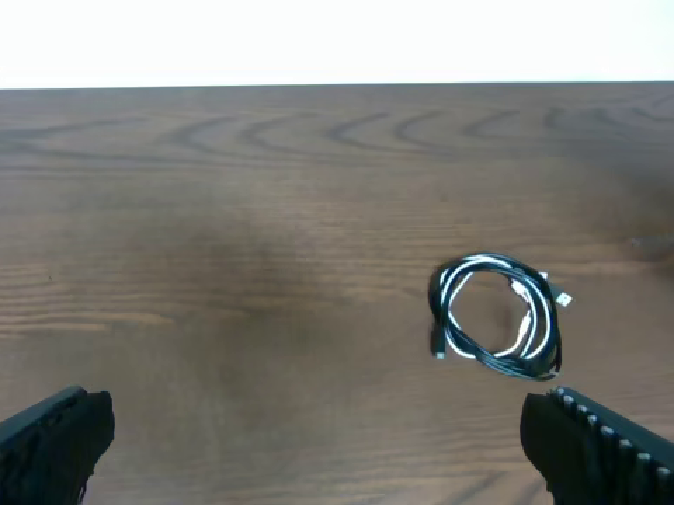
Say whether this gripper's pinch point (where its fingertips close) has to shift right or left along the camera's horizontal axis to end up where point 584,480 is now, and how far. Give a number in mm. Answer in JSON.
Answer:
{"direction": "right", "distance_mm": 49}

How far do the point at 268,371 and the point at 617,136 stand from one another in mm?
617

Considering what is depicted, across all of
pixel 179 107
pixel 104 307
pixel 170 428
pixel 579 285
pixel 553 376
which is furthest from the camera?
pixel 179 107

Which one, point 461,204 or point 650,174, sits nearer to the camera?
point 461,204

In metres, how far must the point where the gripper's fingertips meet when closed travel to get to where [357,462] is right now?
0.342

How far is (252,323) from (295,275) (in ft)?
0.233

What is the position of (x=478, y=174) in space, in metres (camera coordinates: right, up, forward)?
(0.185, 0.103, 0.608)

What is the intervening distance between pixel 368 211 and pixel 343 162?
81 millimetres

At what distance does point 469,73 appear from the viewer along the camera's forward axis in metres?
0.697

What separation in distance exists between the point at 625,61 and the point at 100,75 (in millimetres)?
785

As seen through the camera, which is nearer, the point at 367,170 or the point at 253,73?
the point at 367,170

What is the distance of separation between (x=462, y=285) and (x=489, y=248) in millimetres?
66

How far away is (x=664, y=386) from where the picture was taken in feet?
1.589

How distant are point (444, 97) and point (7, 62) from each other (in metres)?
0.582

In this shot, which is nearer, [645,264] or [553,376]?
[553,376]

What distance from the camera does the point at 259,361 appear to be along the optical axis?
43.5cm

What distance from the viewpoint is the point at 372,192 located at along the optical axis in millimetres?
565

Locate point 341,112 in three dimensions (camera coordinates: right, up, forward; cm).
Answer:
(0.6, 19.4, 63.4)

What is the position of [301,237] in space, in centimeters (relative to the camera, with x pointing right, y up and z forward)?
(-4.1, 1.7, 51.6)

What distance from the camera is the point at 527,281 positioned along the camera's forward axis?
1.662ft

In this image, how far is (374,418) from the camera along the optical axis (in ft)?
1.386

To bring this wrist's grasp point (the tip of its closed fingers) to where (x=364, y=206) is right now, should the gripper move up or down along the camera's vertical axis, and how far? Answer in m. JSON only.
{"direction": "up", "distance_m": 0.089}

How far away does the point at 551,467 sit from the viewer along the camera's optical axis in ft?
0.305

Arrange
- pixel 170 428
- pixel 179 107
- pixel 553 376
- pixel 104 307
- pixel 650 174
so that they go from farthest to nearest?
1. pixel 650 174
2. pixel 179 107
3. pixel 553 376
4. pixel 104 307
5. pixel 170 428

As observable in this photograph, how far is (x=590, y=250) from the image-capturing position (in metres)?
0.567

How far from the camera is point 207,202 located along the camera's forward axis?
1.714 ft

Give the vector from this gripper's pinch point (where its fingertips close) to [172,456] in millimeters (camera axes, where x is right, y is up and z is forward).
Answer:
(-136, -140, 286)
